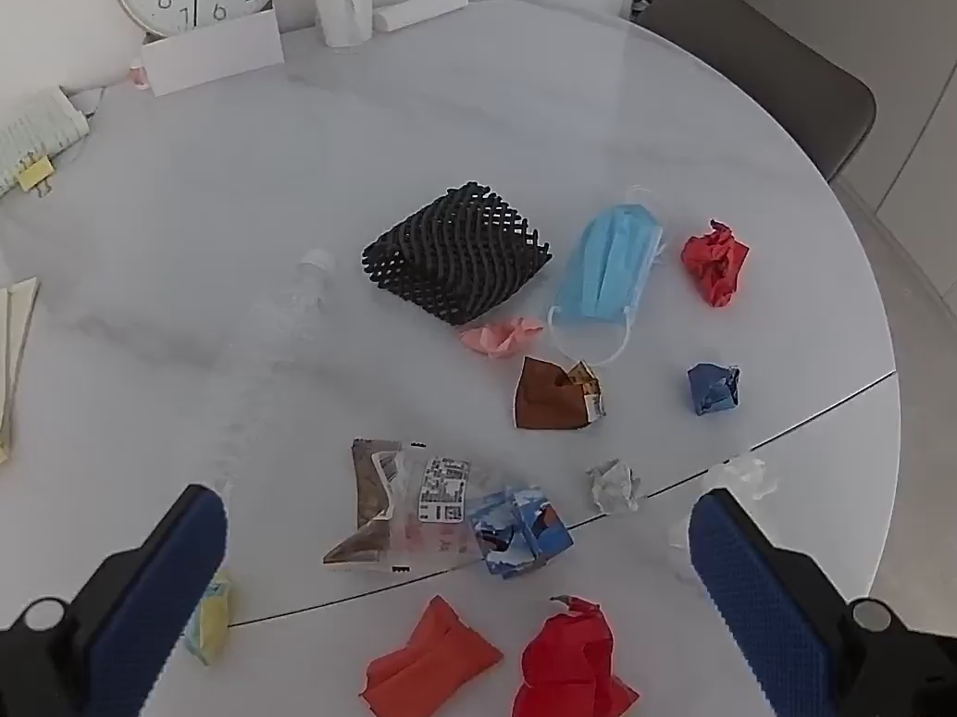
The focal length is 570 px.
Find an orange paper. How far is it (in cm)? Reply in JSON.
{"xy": [430, 666], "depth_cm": 29.5}
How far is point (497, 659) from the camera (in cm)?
31.3
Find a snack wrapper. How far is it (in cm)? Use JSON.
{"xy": [412, 504], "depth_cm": 31.9}
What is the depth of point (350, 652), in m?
0.318
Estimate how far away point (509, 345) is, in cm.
41.6
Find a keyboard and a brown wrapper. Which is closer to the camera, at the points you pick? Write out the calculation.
Keyboard: at (5, 162), depth ≈ 56.3 cm
Brown wrapper: at (555, 393), depth ≈ 40.1 cm
Compare the depths: 40.1 < 56.3
Closer: brown wrapper
